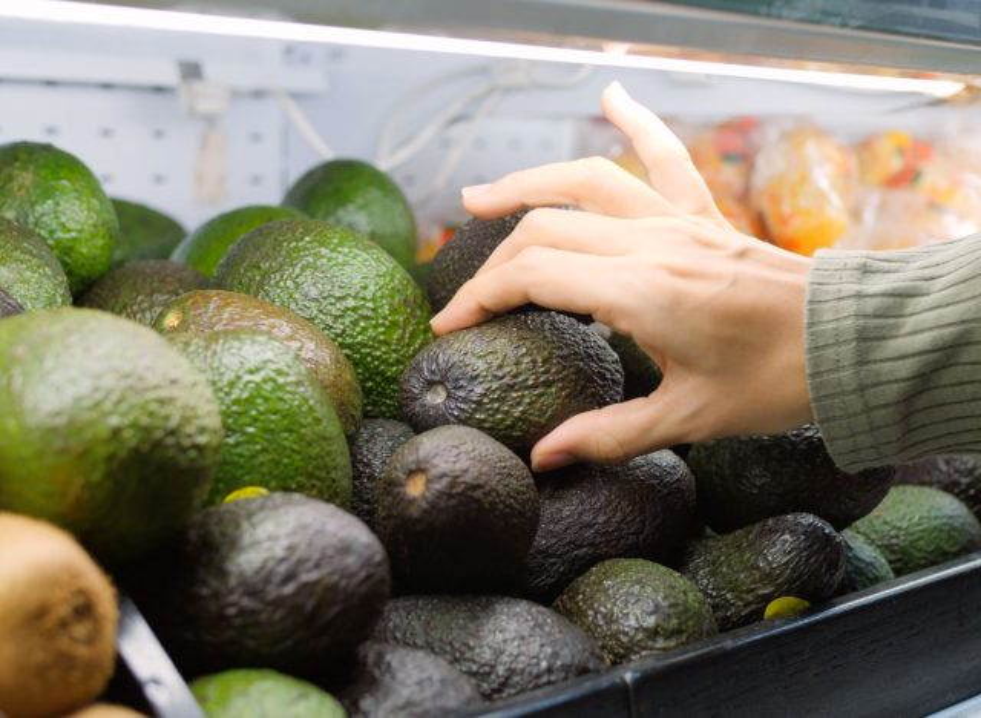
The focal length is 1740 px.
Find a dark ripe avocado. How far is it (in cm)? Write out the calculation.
Location: (264, 585)
Edge pixels: (138, 603), (387, 569)
Size in pixels = √((387 - 138)² + (603 - 569)²) = 251 px
Real size ≈ 9.5 cm
Depth = focal length · real size / size in pixels = 1740 · 9.5 / 251 = 65.9 cm
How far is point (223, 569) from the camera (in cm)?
66.1
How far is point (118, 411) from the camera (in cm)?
63.3
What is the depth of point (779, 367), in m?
0.803
